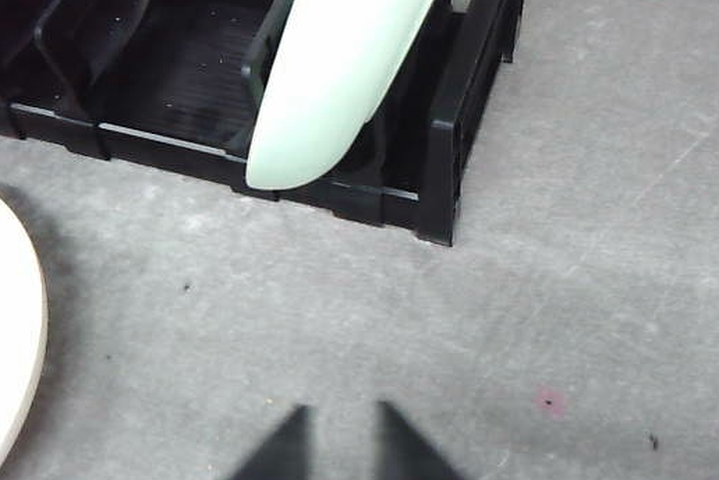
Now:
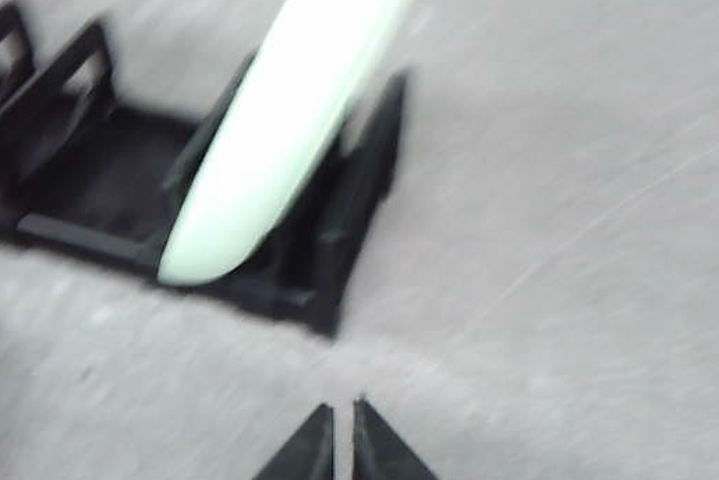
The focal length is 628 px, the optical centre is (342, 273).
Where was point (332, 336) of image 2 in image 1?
[449, 237]
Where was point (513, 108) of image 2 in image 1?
out of view
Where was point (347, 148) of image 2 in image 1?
[457, 4]
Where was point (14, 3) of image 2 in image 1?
out of view
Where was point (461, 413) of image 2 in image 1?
[609, 322]
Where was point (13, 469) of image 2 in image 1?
[123, 388]
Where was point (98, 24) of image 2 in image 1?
out of view
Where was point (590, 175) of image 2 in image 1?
out of view
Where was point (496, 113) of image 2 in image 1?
out of view
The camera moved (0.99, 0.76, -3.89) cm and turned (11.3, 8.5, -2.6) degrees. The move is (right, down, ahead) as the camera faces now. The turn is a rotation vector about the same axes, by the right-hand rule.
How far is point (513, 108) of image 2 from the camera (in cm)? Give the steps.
Match in image 1: out of view, so can't triangulate
Estimated depth ≈ 42.5 cm
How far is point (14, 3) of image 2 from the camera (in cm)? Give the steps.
Match in image 1: out of view, so can't triangulate
Estimated depth ≈ 34.9 cm
